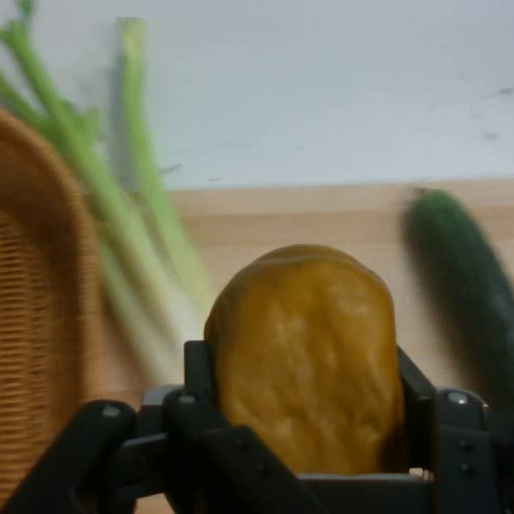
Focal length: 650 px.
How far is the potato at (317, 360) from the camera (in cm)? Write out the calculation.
Actual span ≈ 4.2 cm
Endpoints: (216, 372), (397, 352)
Apparent span = sqrt((397 - 216)^2 + (372 - 352)^2) = 182 px
Depth = focal length * actual span / apparent span = 650 * 4.2 / 182 = 15.0 cm
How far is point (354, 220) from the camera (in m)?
0.438
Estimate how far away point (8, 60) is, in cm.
50.1
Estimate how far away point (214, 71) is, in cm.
50.4
